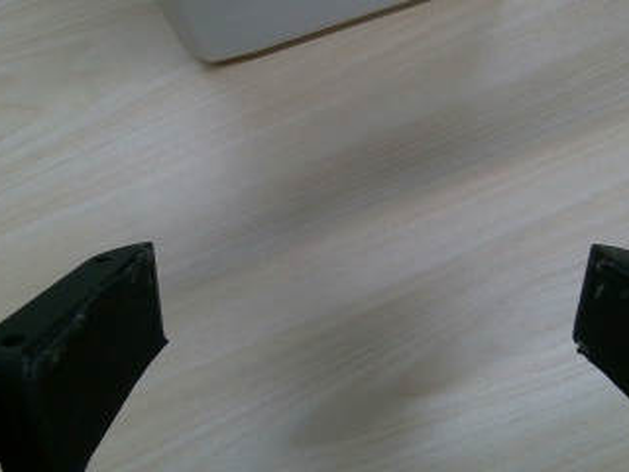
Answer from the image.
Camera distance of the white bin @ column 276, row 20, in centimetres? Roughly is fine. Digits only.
19
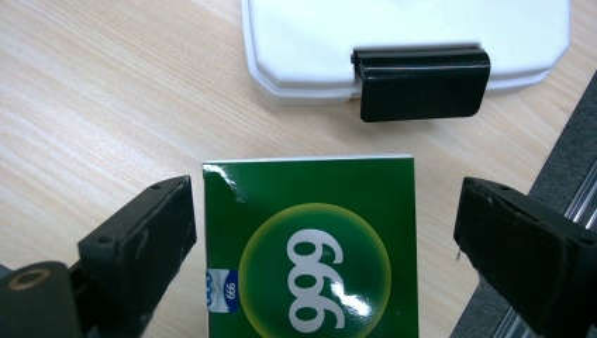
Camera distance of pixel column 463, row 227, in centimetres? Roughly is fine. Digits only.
9
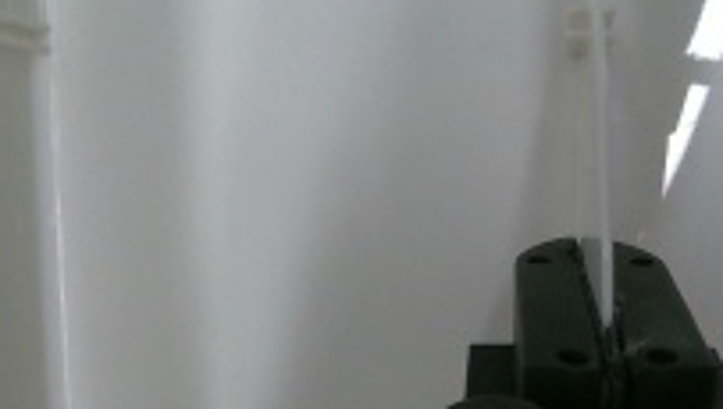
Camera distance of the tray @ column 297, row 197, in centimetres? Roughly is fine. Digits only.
18
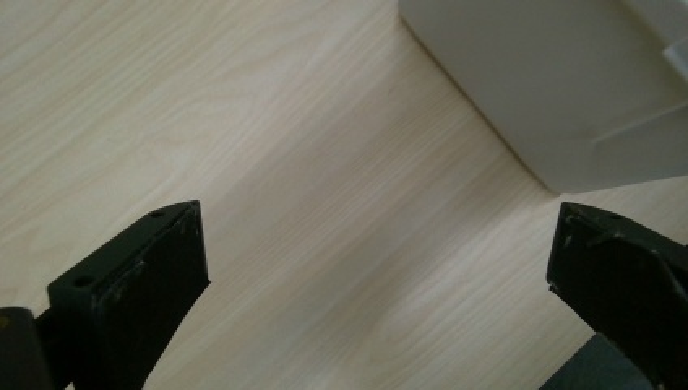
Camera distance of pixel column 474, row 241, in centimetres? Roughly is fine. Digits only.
20
